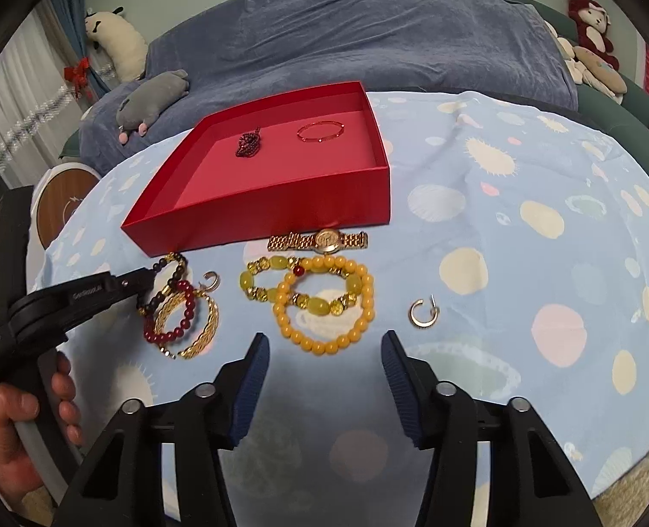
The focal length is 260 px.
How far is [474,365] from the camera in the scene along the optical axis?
0.401 ft

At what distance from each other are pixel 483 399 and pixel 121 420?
16.0 cm

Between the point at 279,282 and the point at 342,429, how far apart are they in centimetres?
9.7

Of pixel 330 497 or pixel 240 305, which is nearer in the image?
pixel 330 497

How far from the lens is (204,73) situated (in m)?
1.02

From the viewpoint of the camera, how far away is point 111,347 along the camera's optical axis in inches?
6.97

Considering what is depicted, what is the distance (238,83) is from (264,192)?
1.04 metres

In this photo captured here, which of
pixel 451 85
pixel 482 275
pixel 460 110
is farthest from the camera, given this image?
pixel 451 85

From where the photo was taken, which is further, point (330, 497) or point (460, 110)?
point (460, 110)

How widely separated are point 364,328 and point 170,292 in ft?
0.54

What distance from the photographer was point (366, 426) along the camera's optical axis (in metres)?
0.12

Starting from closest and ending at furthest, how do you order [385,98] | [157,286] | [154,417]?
[154,417] → [157,286] → [385,98]

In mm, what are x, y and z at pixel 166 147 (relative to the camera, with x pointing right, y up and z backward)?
(-332, 248, -450)

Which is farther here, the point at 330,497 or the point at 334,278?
the point at 334,278

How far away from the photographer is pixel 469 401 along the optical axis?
0.07 metres

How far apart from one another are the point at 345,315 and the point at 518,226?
6.16 inches

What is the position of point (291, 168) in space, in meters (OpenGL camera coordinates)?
(-0.035, 0.101, -0.269)

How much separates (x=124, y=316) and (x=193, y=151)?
239 millimetres

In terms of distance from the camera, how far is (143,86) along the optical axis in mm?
817

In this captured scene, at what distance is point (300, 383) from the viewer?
13.8 centimetres

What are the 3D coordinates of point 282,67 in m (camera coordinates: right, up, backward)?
(-0.169, 0.783, -0.837)

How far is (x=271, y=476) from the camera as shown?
10.7 centimetres

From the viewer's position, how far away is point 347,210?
186 millimetres
